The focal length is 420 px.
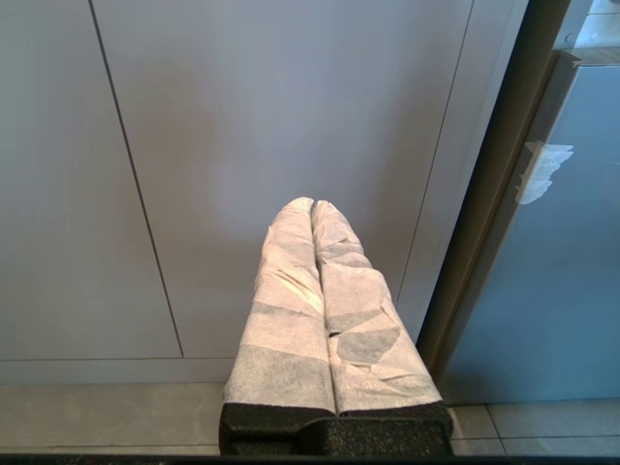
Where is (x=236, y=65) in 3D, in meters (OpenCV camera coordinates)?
(-0.095, -0.210, 0.526)

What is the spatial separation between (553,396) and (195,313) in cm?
80.3

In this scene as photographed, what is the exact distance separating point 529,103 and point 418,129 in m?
0.139

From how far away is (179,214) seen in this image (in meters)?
0.663

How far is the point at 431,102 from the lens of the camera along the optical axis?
23.23 inches

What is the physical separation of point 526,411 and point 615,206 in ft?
1.837

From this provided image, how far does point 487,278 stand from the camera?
0.697 meters

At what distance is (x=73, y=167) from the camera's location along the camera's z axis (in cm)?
58.8

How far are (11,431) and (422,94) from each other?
3.489 feet

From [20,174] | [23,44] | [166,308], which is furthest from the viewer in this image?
[166,308]

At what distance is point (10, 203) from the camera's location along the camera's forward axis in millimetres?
613

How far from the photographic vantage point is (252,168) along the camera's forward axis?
62.4cm

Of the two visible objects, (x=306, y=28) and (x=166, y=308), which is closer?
(x=306, y=28)

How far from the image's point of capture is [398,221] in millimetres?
721

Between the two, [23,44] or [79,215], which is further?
[79,215]

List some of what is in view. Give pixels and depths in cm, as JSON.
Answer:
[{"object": "cabinet", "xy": [22, 180], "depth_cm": 59.0}]

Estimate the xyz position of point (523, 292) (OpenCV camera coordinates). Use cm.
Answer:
(34.9, 10.0, 72.7)

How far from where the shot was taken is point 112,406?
36.37 inches
